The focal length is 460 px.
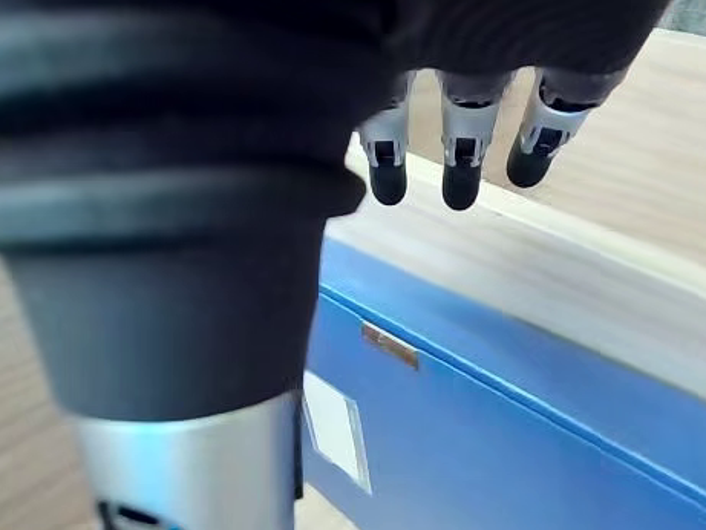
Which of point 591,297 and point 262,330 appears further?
point 591,297

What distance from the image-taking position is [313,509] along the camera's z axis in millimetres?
415

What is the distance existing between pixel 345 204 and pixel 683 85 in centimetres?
52.3

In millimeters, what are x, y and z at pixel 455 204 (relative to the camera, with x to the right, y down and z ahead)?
(35, -20, 155)

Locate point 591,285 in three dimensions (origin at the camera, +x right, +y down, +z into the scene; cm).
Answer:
(8.6, 0.7, 15.8)

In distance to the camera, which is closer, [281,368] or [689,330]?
[281,368]

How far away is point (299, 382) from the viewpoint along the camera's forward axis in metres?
0.07

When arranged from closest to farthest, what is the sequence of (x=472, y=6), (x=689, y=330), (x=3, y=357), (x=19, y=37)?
1. (x=19, y=37)
2. (x=472, y=6)
3. (x=689, y=330)
4. (x=3, y=357)

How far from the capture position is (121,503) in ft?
0.21

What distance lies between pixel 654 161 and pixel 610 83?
0.46 meters

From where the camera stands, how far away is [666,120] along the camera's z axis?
1.491 feet

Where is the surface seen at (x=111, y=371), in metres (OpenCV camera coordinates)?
(-0.029, 0.013, 0.057)

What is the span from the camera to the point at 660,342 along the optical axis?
15.3 centimetres

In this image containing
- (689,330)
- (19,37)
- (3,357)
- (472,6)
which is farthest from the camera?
(3,357)

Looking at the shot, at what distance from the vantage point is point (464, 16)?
2.63 inches

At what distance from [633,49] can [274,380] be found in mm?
82

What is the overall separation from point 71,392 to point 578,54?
0.09m

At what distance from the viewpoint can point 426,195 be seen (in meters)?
0.18

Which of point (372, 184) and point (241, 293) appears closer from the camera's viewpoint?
point (241, 293)

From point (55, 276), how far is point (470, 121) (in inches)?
4.50

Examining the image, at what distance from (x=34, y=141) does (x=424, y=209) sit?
15.3cm

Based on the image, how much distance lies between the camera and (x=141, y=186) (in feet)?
0.16

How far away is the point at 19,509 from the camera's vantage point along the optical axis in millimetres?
294
